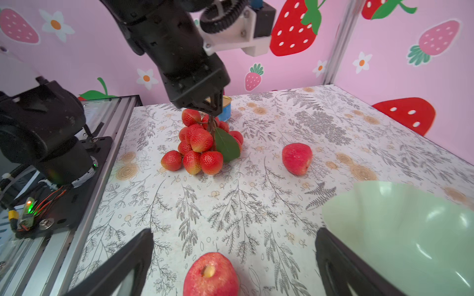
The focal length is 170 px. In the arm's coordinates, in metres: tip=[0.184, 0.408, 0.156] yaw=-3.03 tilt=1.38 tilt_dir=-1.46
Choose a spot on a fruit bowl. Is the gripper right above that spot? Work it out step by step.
Fruit bowl: pixel (404, 228)
Where the gripper would land: (228, 289)
Error right in the image: about 0.230 m
Error up in the image: about 0.062 m
Image right, in the arm's axes = (cos(yaw), sin(yaw)) = (cos(-3.03), sin(-3.03)) = (-0.994, -0.111)
Image up, in the arm's axes = (-sin(yaw), cos(yaw)) = (0.111, -0.994)
Move = error right * image right + error up * image up = 0.230 * (-0.994, -0.111) + 0.062 * (0.111, -0.994) = (-0.222, -0.087) m
Target = tip + move = (0.184, 0.408) + (-0.222, -0.087) = (-0.038, 0.321) m
Length of the move = sqrt((-0.222)^2 + (-0.087)^2) = 0.238 m
Lined up (within 0.02 m)? 0.238 >= 0.02, so no
